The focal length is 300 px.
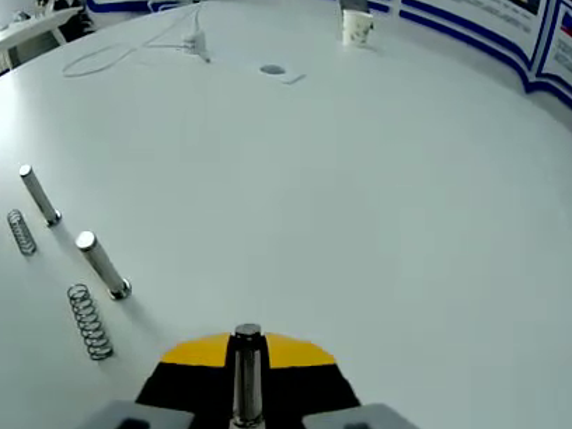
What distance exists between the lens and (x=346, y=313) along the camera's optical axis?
0.596 feet

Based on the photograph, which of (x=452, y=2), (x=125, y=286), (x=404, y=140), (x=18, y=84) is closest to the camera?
(x=125, y=286)

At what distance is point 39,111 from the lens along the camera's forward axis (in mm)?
315

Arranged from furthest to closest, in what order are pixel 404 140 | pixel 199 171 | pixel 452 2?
pixel 452 2 > pixel 404 140 > pixel 199 171

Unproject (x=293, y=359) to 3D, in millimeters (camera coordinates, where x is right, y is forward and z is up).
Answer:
(4, 90, -48)

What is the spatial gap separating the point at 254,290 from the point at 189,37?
0.46 metres

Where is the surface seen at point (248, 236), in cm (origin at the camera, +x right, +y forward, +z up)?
(-2.7, 21.3, -1.6)

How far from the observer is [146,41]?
1.752ft

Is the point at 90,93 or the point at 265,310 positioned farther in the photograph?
the point at 90,93

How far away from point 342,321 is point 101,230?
0.19 metres

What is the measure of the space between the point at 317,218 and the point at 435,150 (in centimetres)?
19.9

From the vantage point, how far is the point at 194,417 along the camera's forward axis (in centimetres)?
5.5

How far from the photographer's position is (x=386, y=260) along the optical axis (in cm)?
21.2

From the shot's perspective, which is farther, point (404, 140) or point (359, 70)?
point (359, 70)

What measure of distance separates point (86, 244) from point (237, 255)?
0.336ft

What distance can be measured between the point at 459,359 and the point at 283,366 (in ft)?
0.50

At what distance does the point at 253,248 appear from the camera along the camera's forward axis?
207 mm

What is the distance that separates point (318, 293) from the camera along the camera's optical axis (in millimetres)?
189

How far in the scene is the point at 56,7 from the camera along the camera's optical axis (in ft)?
4.79

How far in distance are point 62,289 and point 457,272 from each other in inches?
11.82

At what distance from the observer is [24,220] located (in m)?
0.19

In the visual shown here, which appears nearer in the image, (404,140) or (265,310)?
(265,310)

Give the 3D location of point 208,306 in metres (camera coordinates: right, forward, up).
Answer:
(-0.047, 0.174, -0.058)
